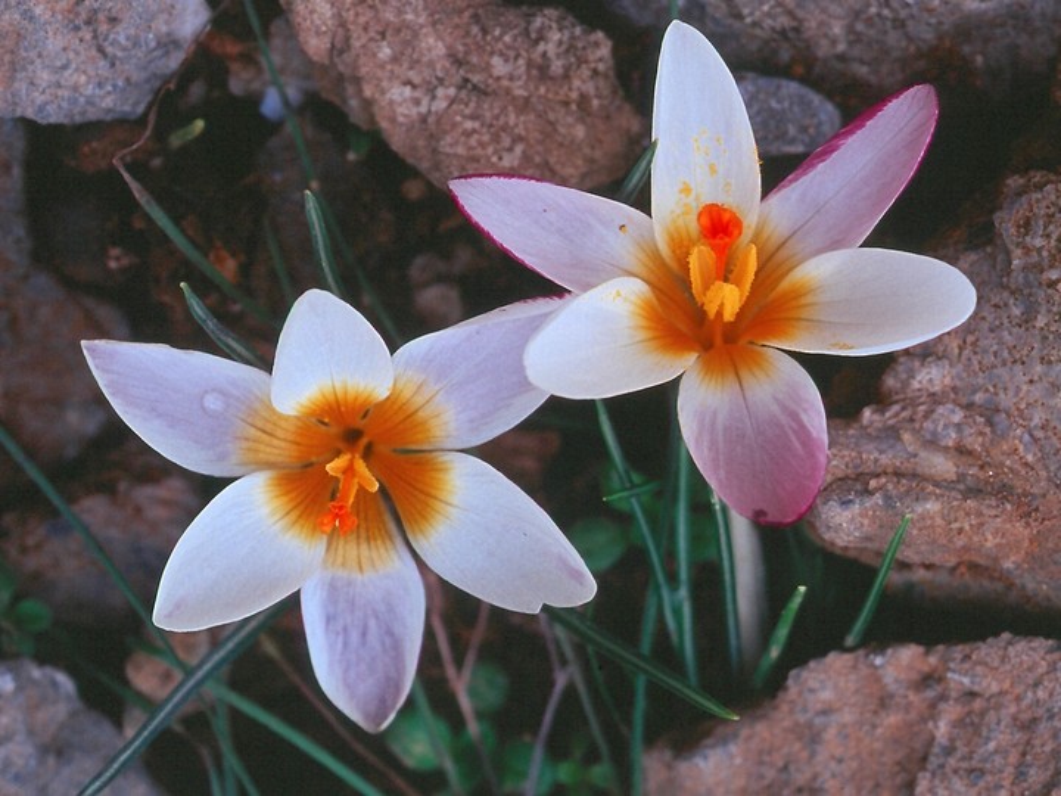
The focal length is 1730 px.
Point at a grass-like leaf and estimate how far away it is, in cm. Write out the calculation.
Location: (637, 661)
Edge pixels: (545, 608), (736, 718)
Span in pixels = √((736 − 545)² + (718 − 608)²) = 220 px
Actual span ≈ 2.3 cm
Depth = focal length × actual span / span in pixels = 1730 × 2.3 / 220 = 18.1 cm
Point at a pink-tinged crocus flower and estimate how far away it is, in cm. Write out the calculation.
Location: (728, 274)
Edge pixels: (459, 204), (971, 301)
Span in pixels = √((971 − 459)² + (301 − 204)²) = 521 px
Actual span ≈ 5.0 cm
Depth = focal length × actual span / span in pixels = 1730 × 5.0 / 521 = 16.6 cm
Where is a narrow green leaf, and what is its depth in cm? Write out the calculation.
Location: (638, 516)
Edge pixels: (597, 401), (677, 637)
Span in pixels = √((677 − 597)² + (637 − 401)²) = 249 px
Actual span ≈ 2.7 cm
Depth = focal length × actual span / span in pixels = 1730 × 2.7 / 249 = 18.8 cm
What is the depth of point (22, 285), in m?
0.202
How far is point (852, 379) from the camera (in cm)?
18.4
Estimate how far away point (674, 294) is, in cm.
17.3
